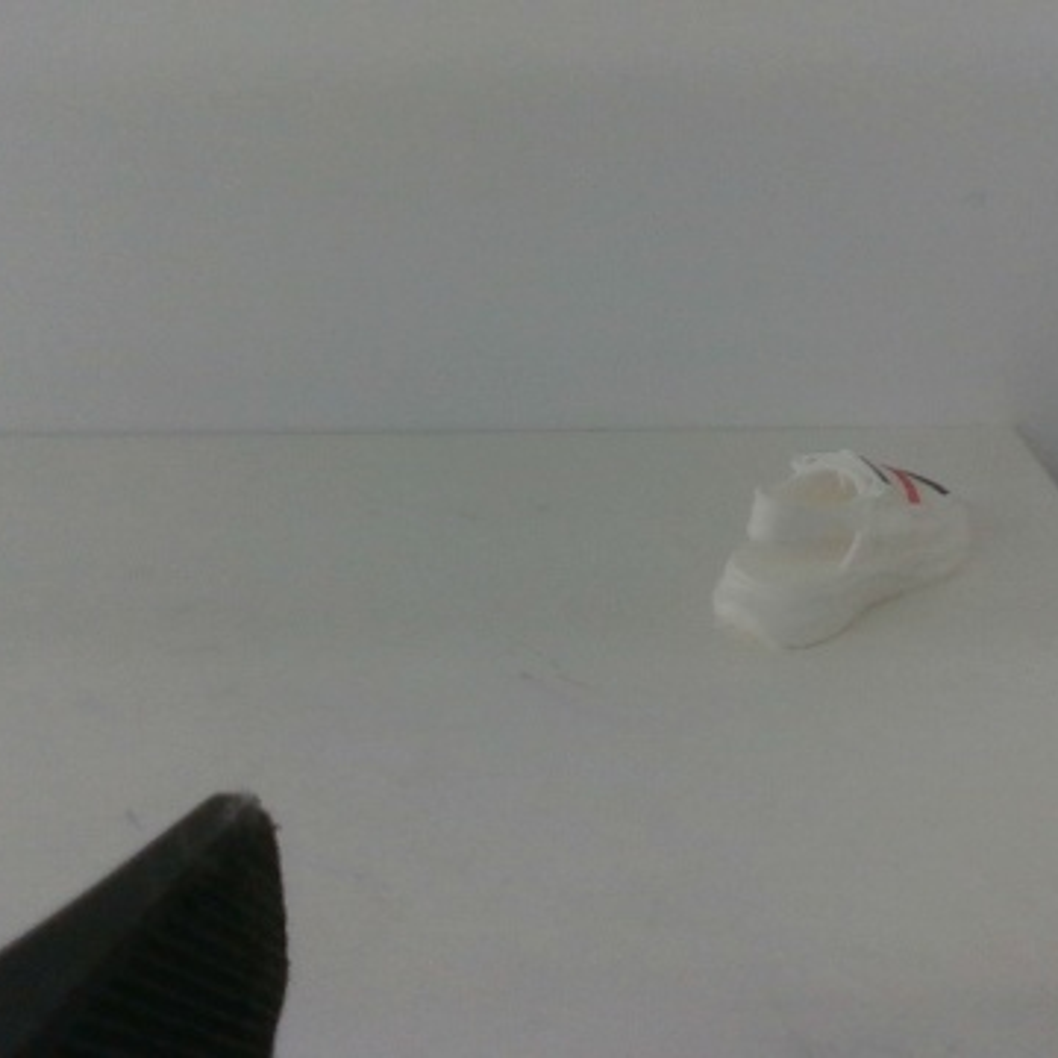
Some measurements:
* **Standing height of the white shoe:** 48mm
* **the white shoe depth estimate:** 478mm
